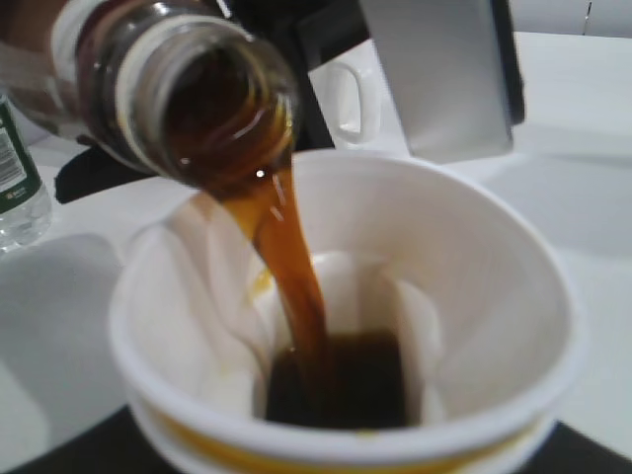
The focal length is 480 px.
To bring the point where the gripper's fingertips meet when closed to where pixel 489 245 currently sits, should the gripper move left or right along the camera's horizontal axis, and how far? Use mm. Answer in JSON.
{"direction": "right", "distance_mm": 29}

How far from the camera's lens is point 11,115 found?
254 millimetres

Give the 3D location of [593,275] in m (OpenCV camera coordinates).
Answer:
(0.131, 0.026, 0.231)

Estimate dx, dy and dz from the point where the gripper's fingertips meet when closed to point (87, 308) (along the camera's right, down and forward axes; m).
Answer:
(-0.111, 0.010, 0.113)

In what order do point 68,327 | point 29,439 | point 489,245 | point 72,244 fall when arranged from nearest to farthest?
point 489,245, point 29,439, point 68,327, point 72,244

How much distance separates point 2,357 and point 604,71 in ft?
1.573

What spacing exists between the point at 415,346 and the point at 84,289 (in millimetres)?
196

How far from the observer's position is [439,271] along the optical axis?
0.100m

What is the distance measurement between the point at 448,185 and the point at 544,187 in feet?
0.743

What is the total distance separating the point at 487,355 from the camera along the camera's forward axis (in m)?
0.086

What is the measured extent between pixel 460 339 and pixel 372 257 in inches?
1.04

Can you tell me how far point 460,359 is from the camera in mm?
93

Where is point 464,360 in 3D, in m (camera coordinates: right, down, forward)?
(0.028, 0.026, 0.092)

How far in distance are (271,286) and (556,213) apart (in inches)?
8.48

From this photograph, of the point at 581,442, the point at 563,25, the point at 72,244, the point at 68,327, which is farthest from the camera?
the point at 563,25

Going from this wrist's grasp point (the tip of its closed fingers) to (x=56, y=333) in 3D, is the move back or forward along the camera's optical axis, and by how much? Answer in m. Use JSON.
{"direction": "forward", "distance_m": 0.102}

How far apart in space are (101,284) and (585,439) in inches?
9.02

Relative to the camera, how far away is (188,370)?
84 millimetres

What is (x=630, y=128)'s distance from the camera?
34.1 cm

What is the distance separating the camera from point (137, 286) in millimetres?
77

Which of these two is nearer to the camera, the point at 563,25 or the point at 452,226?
the point at 452,226

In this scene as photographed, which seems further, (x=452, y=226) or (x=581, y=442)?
(x=452, y=226)

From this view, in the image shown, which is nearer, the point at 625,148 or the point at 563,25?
the point at 625,148

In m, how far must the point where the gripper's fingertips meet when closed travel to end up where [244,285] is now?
0.029

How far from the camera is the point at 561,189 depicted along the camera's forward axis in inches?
11.39

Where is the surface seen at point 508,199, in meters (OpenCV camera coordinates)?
(0.112, -0.012, 0.283)

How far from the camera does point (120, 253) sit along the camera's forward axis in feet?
0.874
